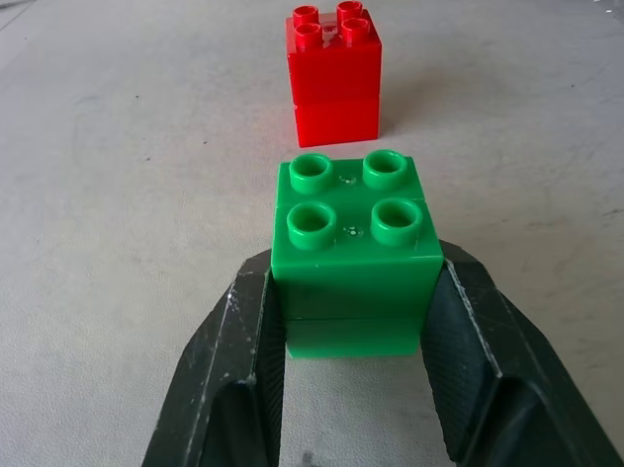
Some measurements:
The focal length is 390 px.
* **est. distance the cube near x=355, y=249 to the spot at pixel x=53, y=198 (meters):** 0.129
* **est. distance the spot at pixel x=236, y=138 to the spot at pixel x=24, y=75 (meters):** 0.149
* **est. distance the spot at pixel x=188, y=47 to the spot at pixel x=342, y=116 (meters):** 0.126
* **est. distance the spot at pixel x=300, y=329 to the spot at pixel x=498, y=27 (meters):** 0.204
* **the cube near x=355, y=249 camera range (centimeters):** 7.6
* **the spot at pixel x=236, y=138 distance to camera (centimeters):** 16.3
